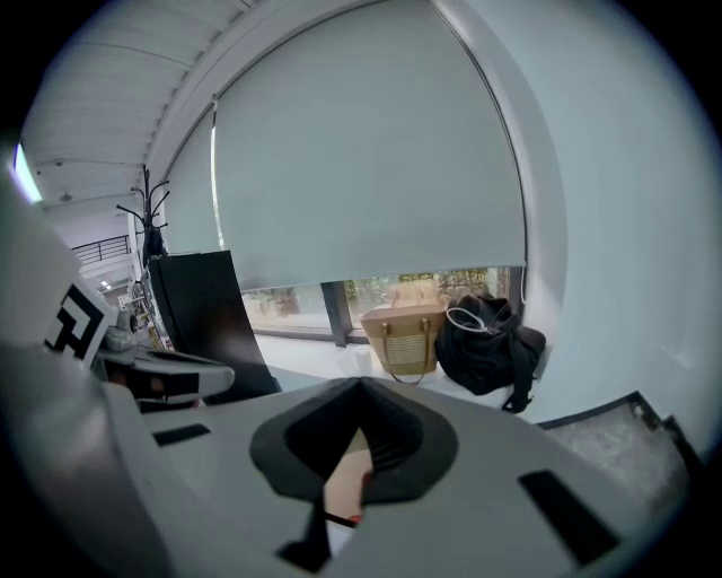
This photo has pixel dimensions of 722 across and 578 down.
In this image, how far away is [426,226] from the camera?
0.58 metres

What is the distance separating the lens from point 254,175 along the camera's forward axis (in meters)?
0.75

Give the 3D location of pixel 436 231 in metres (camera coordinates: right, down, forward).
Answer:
(0.263, -0.214, 0.577)

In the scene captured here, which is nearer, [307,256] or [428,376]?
[428,376]

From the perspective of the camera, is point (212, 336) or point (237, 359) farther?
point (237, 359)

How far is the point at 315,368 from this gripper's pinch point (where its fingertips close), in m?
0.78

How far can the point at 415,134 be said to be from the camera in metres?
0.49

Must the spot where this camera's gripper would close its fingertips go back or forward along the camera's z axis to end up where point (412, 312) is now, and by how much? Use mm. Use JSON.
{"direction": "forward", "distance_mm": 498}

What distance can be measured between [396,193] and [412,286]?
1.767 feet

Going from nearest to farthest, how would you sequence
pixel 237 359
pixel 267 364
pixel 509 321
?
1. pixel 509 321
2. pixel 237 359
3. pixel 267 364

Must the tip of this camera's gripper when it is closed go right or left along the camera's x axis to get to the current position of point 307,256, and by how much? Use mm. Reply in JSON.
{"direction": "left", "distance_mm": 261}

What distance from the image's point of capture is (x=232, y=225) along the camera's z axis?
89.9 cm

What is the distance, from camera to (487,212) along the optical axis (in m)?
0.50

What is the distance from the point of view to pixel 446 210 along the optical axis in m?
0.55

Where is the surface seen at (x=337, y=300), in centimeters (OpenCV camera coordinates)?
(-13.3, 5.2, 86.1)

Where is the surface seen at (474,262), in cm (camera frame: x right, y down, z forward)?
(40.7, -10.4, 56.1)

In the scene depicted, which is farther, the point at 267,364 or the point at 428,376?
the point at 267,364

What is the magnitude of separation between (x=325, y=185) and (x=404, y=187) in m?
0.34

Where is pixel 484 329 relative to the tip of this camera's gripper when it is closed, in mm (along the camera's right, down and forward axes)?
(361, 60, 328)

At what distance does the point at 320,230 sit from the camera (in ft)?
2.36

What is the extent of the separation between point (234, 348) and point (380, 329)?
69.2cm

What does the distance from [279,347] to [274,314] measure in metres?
0.59

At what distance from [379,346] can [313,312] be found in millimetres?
799

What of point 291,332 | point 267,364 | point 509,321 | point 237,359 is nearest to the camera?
point 509,321

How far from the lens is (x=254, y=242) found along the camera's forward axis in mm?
867

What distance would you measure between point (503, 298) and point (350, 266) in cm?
61.8

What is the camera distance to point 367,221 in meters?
0.65
